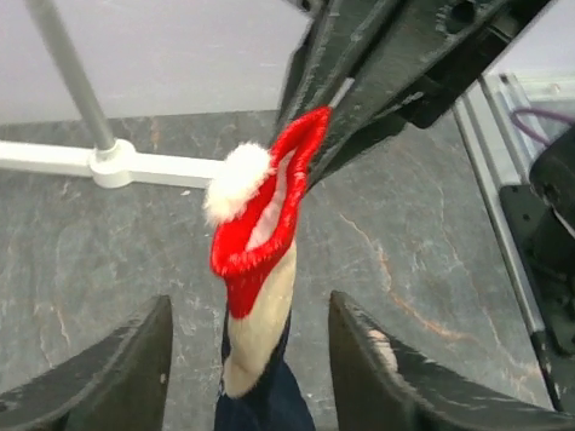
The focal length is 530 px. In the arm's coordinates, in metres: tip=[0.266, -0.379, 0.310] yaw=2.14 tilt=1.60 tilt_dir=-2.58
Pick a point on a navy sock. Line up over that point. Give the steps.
Navy sock: at (264, 427)
Going straight down, the gripper lands at: (249, 304)
Offset right in the image ≈ -0.004 m
Offset up in the image ≈ -0.012 m
Image right, in the arm's axes = (cos(yaw), sin(yaw)) = (cos(2.14), sin(2.14)) = (-0.539, 0.842)
Image up, in the arm's axes = (-sin(yaw), cos(yaw)) = (-0.842, -0.539)
Move = offset right * image right + offset up * image up = -0.004 * (-0.539, 0.842) + (-0.012) * (-0.842, -0.539) = (0.012, 0.003) m
Goal = tip + move = (0.266, -0.379) + (0.012, 0.003) = (0.278, -0.376) m
Length of the move = sqrt(0.012^2 + 0.003^2) = 0.012 m
Lined up before the move (within 0.02 m)? 0.012 < 0.02, so yes
